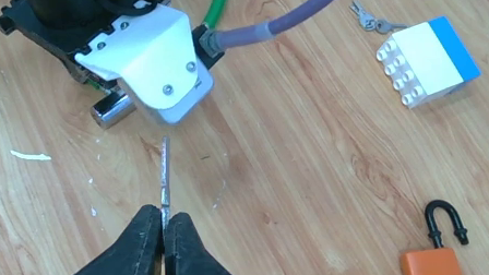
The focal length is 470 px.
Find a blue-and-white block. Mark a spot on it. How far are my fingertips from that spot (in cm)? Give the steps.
Where the fingertips would meet: pixel (165, 219), depth ≈ 14.9 cm
Blue-and-white block: pixel (425, 56), depth ≈ 40.9 cm
Ahead = object depth - fingertip depth = 40.9 - 14.9 = 26.0 cm
Right of the fingertips ≈ 21.8 cm
Down from the fingertips ≈ -11.1 cm
Distance = sqrt(ahead^2 + right^2 + down^2) = sqrt(26.0^2 + 21.8^2 + (-11.1)^2) = 35.7 cm
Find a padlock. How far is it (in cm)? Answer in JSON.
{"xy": [431, 271], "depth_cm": 36.4}
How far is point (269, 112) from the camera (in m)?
0.42
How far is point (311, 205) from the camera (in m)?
0.39
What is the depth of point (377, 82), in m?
0.43
